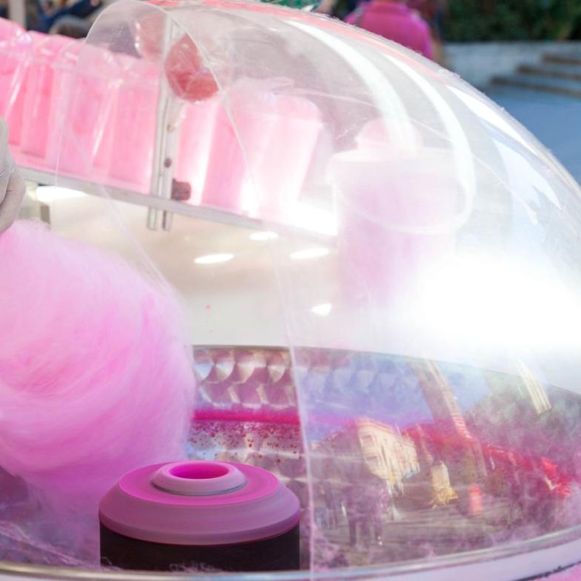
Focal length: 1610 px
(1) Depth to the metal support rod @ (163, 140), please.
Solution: Approximately 212.0cm.
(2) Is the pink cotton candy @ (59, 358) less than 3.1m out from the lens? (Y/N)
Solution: Y
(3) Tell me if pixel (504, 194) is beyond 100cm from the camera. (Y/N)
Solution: Y
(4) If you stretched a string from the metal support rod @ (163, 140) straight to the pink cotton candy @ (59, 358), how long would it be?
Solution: ~60.7cm
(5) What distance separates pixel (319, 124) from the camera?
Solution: That's 147.9cm.
